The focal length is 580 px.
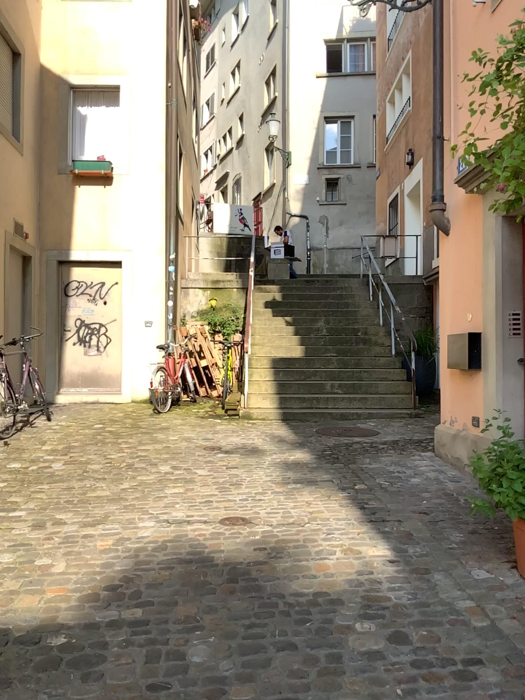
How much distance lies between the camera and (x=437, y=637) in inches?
89.9

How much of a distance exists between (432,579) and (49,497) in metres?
2.65

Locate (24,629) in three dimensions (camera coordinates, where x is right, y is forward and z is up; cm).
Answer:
(-99, 241, -116)

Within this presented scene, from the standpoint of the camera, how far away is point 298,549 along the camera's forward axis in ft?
10.3

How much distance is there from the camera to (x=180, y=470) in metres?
4.75

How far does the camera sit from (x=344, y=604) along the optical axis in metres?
2.54

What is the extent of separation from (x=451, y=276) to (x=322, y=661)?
3.51m

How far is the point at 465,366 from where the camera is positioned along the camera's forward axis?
466 centimetres

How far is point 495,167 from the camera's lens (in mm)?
2818

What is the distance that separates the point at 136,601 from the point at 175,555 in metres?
0.51

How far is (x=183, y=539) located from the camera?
333cm

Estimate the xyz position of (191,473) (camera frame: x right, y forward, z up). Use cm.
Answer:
(-58, 466, -100)

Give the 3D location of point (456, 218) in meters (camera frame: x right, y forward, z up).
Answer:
(1.55, 4.68, 1.04)

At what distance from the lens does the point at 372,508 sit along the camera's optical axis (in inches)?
148

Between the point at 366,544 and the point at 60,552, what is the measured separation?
166 centimetres

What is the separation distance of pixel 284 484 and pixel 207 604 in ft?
5.99

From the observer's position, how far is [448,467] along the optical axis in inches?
183
